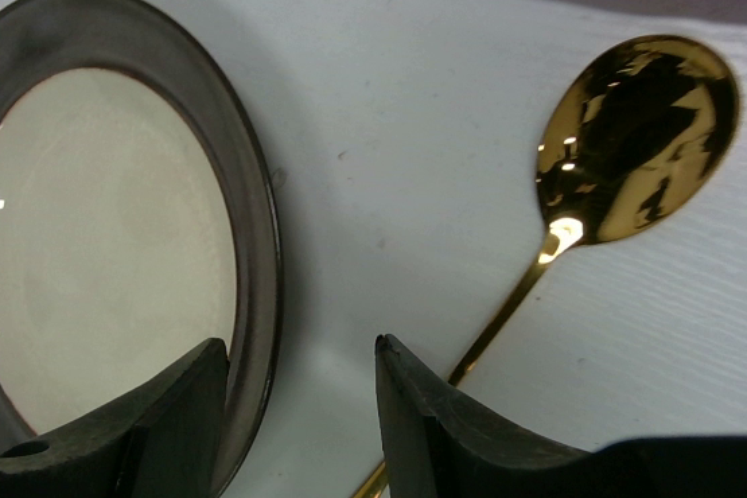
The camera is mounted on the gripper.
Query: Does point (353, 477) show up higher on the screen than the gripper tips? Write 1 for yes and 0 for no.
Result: 0
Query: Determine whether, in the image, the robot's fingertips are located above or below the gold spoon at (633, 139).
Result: below
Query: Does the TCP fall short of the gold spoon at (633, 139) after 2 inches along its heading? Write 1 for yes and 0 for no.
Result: 0
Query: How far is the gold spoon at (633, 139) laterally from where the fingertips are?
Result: right by 0.09 meters
